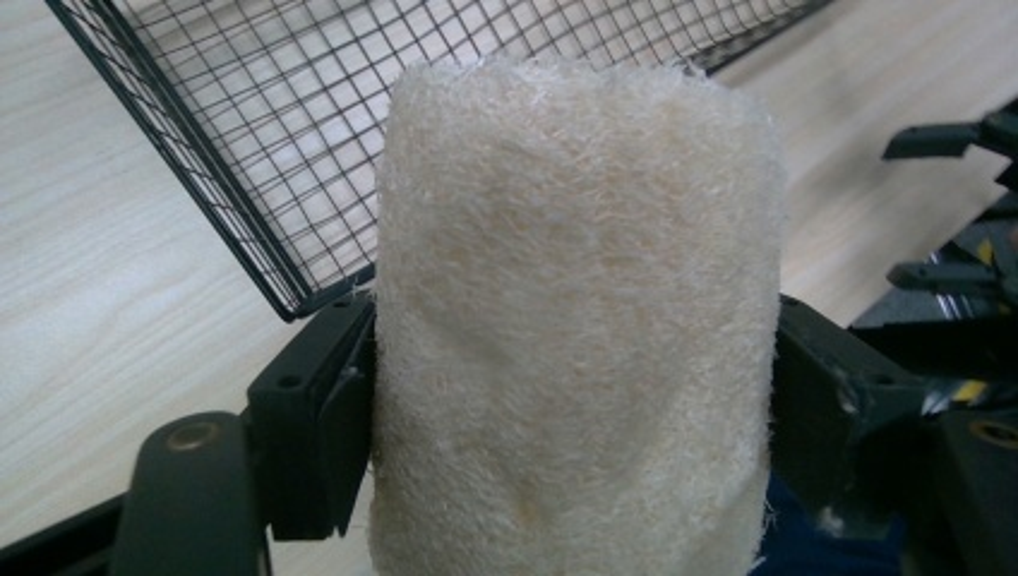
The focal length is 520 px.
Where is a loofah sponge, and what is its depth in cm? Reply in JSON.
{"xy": [582, 183], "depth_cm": 6.4}
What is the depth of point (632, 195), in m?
0.065
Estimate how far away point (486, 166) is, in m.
0.064
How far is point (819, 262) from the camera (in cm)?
34.2
